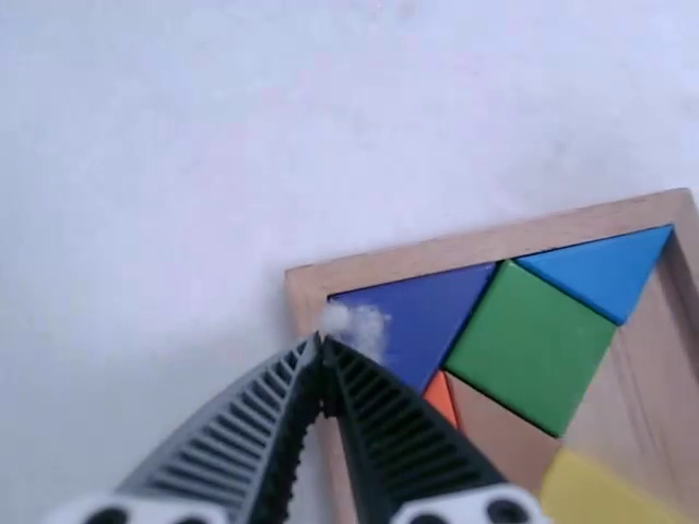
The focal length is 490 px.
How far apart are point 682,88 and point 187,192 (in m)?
0.162

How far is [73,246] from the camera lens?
0.140 metres

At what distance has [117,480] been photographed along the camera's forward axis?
0.128 meters

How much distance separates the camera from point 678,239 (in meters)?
0.143

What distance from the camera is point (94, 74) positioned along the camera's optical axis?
0.152 m

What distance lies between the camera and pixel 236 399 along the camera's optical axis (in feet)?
0.329

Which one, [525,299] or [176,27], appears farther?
[176,27]

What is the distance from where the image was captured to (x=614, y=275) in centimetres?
13.8

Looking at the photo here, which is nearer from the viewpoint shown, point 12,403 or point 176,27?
point 12,403

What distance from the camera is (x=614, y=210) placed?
0.471ft

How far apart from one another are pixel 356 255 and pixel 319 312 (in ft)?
0.060

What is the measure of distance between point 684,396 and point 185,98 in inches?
6.67

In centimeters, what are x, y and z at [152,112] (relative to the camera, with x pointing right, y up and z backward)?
(-6.0, 4.5, -15.0)

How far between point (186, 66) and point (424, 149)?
0.078 metres

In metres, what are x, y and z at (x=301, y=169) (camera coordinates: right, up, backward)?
(-0.014, 0.028, -0.148)

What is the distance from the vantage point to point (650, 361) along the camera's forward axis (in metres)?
0.140

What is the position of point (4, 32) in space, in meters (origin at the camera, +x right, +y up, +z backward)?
(-0.108, 0.072, -0.154)

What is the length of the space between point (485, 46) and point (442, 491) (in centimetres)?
13.8

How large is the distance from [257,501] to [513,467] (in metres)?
0.076

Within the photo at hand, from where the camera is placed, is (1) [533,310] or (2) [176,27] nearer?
(1) [533,310]

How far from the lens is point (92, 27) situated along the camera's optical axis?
155 mm
